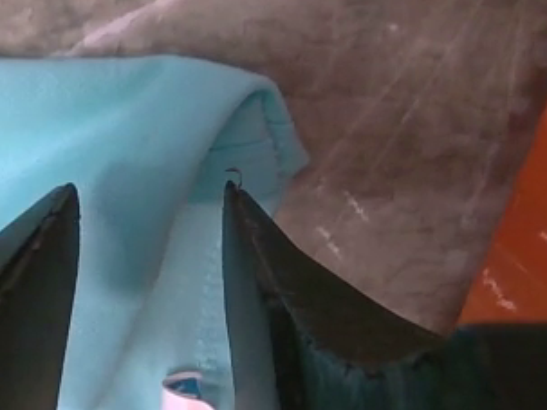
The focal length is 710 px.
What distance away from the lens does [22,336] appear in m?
0.096

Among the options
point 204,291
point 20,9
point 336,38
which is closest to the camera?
point 20,9

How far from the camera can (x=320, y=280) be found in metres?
0.098

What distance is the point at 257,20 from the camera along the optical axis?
6.97 inches

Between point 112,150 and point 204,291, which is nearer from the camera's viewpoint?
point 112,150

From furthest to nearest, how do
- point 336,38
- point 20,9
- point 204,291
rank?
point 204,291
point 336,38
point 20,9

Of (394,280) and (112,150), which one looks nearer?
(112,150)

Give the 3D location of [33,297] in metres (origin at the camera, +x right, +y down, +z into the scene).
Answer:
(-0.035, 0.014, 0.102)

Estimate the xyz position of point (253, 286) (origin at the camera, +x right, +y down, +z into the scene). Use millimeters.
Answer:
(-3, 11, 99)

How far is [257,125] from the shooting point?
0.604 ft

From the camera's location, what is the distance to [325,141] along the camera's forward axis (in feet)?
0.649

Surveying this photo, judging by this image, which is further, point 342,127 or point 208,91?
point 342,127

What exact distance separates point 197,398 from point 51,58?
0.364 feet

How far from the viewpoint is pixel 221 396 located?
0.737 feet

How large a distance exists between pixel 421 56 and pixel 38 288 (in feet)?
0.417

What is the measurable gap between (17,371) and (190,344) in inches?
4.88

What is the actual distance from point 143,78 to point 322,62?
0.157ft

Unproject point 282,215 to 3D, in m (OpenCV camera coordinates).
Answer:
(0.002, 0.003, 0.205)

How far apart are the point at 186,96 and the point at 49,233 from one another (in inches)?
2.67

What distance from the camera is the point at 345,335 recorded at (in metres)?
0.078

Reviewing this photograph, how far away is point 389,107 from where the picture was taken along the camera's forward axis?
0.652 ft

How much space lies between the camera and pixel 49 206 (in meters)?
0.128
